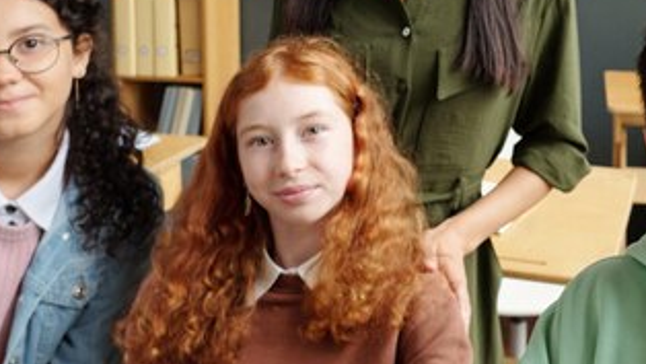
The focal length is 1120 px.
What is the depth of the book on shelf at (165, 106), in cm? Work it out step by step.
Opposite edges: (169, 85), (164, 134)
Real span ~ 20.8 cm
Span in the image = sqrt((169 - 164)**2 + (134 - 85)**2) = 49 px
Depth = focal length * real span / span in the image = 1120 * 20.8 / 49 = 475.4 cm
